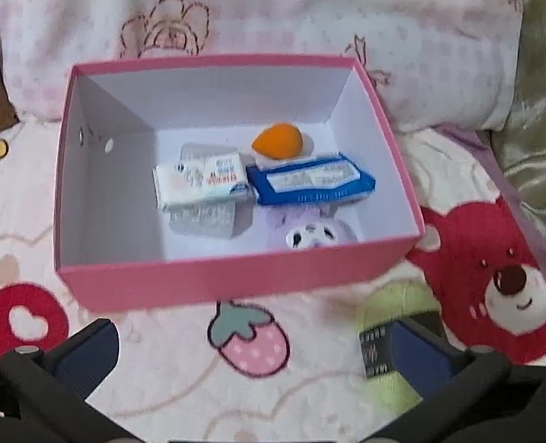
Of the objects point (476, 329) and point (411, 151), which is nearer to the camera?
point (476, 329)

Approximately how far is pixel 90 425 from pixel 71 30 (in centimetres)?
41.5

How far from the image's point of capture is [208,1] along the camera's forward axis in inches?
15.39

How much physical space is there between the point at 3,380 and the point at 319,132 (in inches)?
18.01

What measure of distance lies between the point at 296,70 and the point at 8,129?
330 millimetres

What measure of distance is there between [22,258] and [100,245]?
0.261 feet

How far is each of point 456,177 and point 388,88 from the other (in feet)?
0.46

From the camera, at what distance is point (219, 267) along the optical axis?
308 mm

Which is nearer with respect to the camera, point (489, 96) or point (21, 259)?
point (21, 259)

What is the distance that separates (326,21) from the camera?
1.394 feet

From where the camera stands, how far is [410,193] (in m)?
0.35

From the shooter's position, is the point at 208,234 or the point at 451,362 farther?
the point at 208,234

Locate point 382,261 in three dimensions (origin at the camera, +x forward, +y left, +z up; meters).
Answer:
(0.367, -0.095, -0.034)

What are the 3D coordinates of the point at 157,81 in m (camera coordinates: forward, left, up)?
(0.392, 0.109, 0.134)

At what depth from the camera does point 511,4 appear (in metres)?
0.43

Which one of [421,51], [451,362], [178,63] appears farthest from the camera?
[421,51]

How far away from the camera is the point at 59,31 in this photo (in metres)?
0.37

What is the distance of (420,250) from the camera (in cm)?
44.4

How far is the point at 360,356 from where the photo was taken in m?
0.38

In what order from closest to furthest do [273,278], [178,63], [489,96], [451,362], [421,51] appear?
[451,362], [273,278], [178,63], [421,51], [489,96]

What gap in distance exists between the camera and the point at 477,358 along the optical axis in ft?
0.30

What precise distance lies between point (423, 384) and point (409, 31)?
0.43 metres

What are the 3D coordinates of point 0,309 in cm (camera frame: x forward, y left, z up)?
(33.9, 24.9, -8.1)
